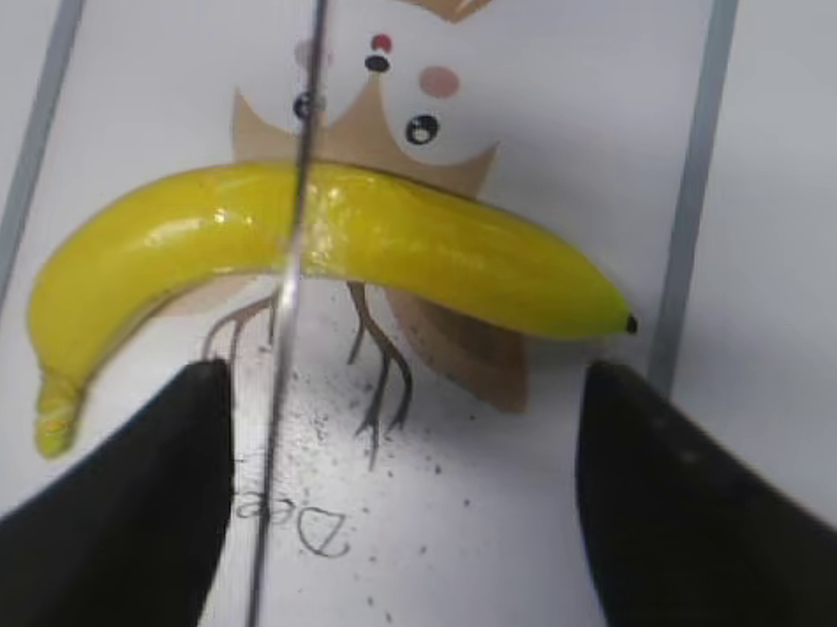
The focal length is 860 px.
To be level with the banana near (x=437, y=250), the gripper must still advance 13 cm.
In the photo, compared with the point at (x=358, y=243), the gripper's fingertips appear lower.
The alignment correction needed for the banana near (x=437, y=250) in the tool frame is 1 cm to the right and 3 cm down.
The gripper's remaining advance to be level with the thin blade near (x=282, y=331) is 14 cm.
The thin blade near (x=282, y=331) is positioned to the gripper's left.
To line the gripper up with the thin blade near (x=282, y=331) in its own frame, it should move 4 cm to the left and 6 cm down.
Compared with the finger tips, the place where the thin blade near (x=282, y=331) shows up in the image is higher.
